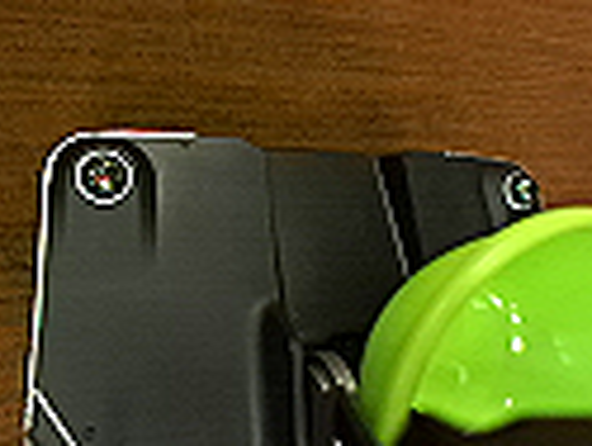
[request] How much distance separates the camera from pixel <433, 211> (mm)? Tell me briefly.
[reply] Roughly 571 millimetres from the viewpoint.
[request] Depth comparison between pixel <267, 272> and pixel <172, 64>: which is farther? Answer in a sentence.
[reply] It would be pixel <172, 64>.
[request] Need the camera-distance difference: pixel <457, 111> minus pixel <286, 362>. Answer in mm. Tell me briefly.
[reply] 606 millimetres more distance.
